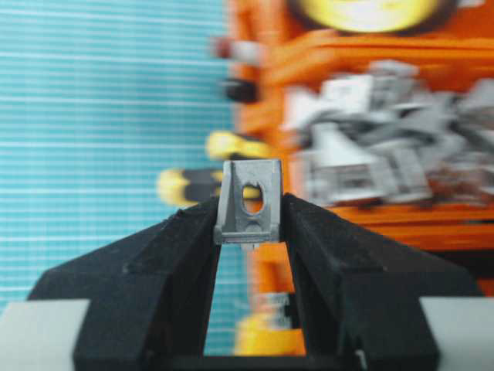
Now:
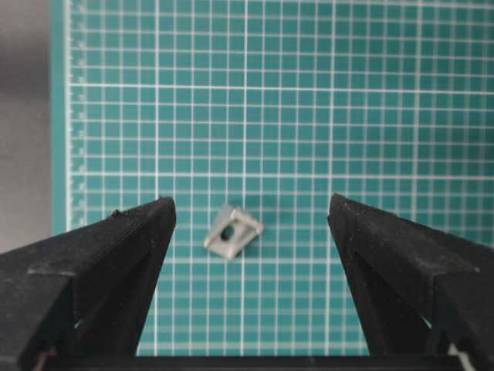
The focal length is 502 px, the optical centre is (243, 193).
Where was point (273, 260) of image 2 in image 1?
[100, 236]
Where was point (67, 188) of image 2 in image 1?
out of view
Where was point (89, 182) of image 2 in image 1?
out of view
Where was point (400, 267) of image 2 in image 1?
on the gripper
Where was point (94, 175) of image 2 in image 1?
out of view
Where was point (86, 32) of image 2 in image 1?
out of view
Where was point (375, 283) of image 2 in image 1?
on the gripper
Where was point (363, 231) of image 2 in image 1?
on the gripper
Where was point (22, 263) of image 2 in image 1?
on the gripper
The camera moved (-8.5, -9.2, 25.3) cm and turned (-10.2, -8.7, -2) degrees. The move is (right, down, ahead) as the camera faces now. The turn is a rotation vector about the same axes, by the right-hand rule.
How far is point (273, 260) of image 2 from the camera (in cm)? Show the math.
In image 1: (100, 236)
Lens distortion: small
With the camera's turn undone = (100, 236) rotated by (10.2, 8.7, 2) degrees = (180, 143)
Parallax in y = 143 - 260 = -117 px
Pixels from centre = 143 - 193 = -50 px
Depth = (focal length * move down - pixels from centre * move ahead) / parallax = (502 * (-9.2) - (-50) * 25.3) / (-117) = (-4618.4 - (-1265)) / (-117) = -3353.4 / (-117) = 28.7 cm
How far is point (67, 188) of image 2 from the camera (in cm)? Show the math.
In image 1: out of view, so can't triangulate
Depth ≈ 27.8 cm
